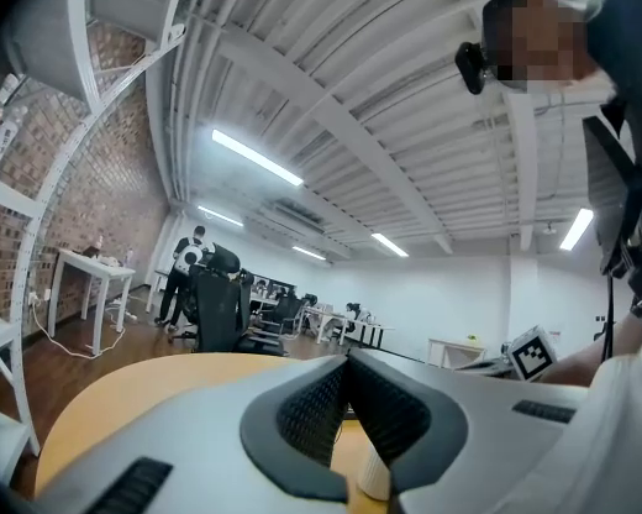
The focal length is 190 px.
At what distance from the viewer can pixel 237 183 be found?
373.9cm

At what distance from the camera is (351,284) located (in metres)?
5.303

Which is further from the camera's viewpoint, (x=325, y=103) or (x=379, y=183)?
(x=379, y=183)

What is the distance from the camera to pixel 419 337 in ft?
11.736

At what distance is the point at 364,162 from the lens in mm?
1952

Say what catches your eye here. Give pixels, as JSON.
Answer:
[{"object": "cup", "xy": [371, 476]}]

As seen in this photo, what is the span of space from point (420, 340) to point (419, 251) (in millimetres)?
2144

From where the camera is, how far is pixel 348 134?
1.733 meters

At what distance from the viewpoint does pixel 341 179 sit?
2.887 m

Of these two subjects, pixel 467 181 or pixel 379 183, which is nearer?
pixel 467 181

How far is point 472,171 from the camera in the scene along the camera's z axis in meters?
1.826

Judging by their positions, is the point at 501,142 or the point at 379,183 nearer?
the point at 501,142

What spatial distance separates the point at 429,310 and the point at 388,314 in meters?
1.045

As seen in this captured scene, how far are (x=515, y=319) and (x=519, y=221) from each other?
69.95 inches

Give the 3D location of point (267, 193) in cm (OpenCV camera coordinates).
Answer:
(-116.8, -136.0, 389.4)

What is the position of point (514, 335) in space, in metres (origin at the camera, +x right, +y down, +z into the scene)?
(3.328, 1.386, 2.066)

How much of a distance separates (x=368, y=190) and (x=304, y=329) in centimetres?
411.1

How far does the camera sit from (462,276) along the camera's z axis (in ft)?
10.708
